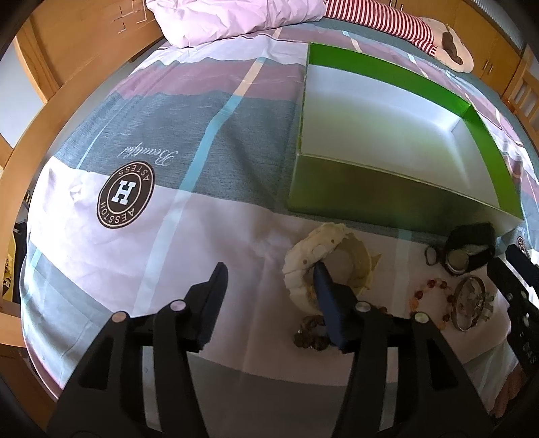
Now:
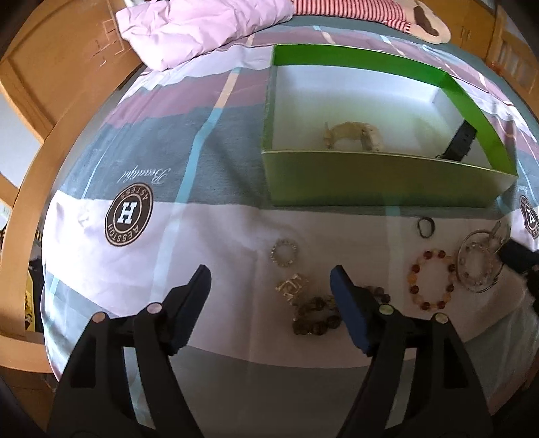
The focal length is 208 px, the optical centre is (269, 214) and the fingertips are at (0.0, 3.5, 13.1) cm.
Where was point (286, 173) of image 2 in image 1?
[312, 179]
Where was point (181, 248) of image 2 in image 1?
[180, 240]
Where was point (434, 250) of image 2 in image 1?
[437, 280]
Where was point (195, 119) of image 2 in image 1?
[211, 103]
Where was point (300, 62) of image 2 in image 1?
[333, 65]
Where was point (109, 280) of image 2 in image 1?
[96, 263]
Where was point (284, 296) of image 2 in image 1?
[288, 307]
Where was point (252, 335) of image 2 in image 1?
[250, 343]
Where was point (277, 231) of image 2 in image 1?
[288, 239]
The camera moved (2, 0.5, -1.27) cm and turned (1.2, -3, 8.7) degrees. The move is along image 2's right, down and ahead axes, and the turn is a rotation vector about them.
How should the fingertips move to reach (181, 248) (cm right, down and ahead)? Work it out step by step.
Match in image 1: (180, 240)
Lens distortion: too large to triangulate
Estimated depth ≈ 17.7 cm
Right of the camera ≈ -8.1 cm
Down from the camera ≈ 3.1 cm
Offset = (right, down, depth) − fingertips = (-8.1, 3.1, 17.7) − (0.0, 3.5, 13.1) = (-8.1, -0.4, 4.6) cm
Is that point where the fingertips would close? no
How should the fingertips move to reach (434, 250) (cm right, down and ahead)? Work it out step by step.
Match in image 1: (437, 280)
Lens distortion: too large to triangulate
Estimated depth ≈ 14.7 cm
Right of the camera ≈ 15.4 cm
Down from the camera ≈ 3.4 cm
Offset = (right, down, depth) − fingertips = (15.4, 3.4, 14.7) − (0.0, 3.5, 13.1) = (15.4, -0.1, 1.6) cm
Is that point where the fingertips would close? no
